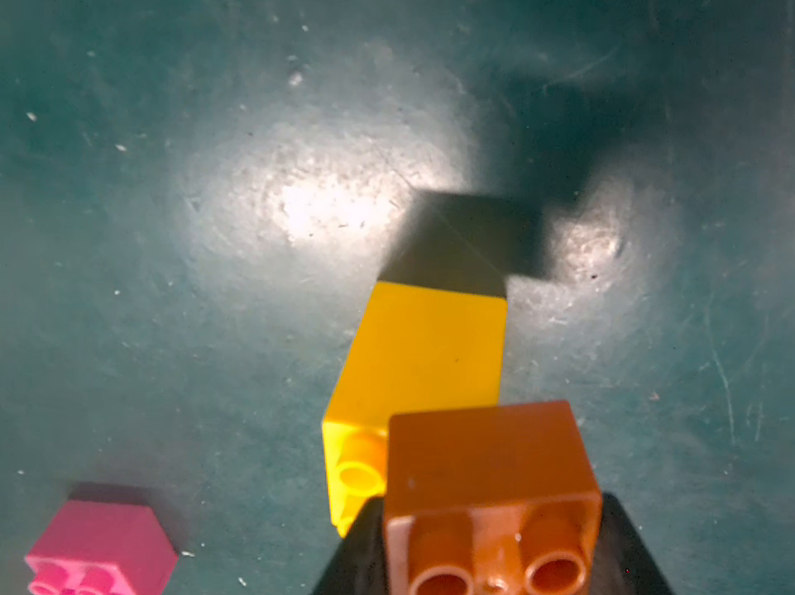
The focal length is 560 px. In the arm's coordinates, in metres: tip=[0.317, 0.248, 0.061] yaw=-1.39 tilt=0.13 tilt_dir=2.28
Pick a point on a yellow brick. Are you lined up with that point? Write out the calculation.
Yellow brick: at (427, 342)
Where the gripper would land: (474, 534)
Error right in the image ~ -0.013 m
Error up in the image ~ 0.010 m
Image right, in the arm's axes = (cos(yaw), sin(yaw)) = (cos(-1.39), sin(-1.39)) = (0.180, -0.984)
Image up, in the arm's axes = (-sin(yaw), cos(yaw)) = (0.984, 0.180)
Move = error right * image right + error up * image up = -0.013 * (0.180, -0.984) + 0.010 * (0.984, 0.180) = (0.007, 0.015) m
New position = tip + move = (0.317, 0.248) + (0.007, 0.015) = (0.324, 0.263) m
Distance to move = sqrt(0.007**2 + 0.015**2) = 0.017 m
Lined up (within 0.02 m)? 0.017 < 0.02, so yes
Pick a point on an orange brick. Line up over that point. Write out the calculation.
Orange brick: at (493, 494)
Where the gripper would land: (474, 534)
Error right in the image ~ 0.003 m
Error up in the image ~ 0.024 m
Image right, in the arm's axes = (cos(yaw), sin(yaw)) = (cos(-1.39), sin(-1.39)) = (0.180, -0.984)
Image up, in the arm's axes = (-sin(yaw), cos(yaw)) = (0.984, 0.180)
Move = error right * image right + error up * image up = 0.003 * (0.180, -0.984) + 0.024 * (0.984, 0.180) = (0.024, 0.001) m
New position = tip + move = (0.317, 0.248) + (0.024, 0.001) = (0.341, 0.249) m
Distance to move = sqrt(0.024**2 + 0.001**2) = 0.024 m
Lined up before the move (within 0.02 m)? 0.024 >= 0.02, so no
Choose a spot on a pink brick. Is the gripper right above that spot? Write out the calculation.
Pink brick: at (102, 559)
Where the gripper would land: (474, 534)
Error right in the image ~ -0.124 m
Error up in the image ~ -0.089 m
Image right, in the arm's axes = (cos(yaw), sin(yaw)) = (cos(-1.39), sin(-1.39)) = (0.180, -0.984)
Image up, in the arm's axes = (-sin(yaw), cos(yaw)) = (0.984, 0.180)
Move = error right * image right + error up * image up = -0.124 * (0.180, -0.984) + (-0.089) * (0.984, 0.180) = (-0.110, 0.106) m
New position = tip + move = (0.317, 0.248) + (-0.110, 0.106) = (0.207, 0.354) m
Distance to move = sqrt((-0.110)**2 + 0.106**2) = 0.153 m
Lined up (within 0.02 m)? 0.153 >= 0.02, so no
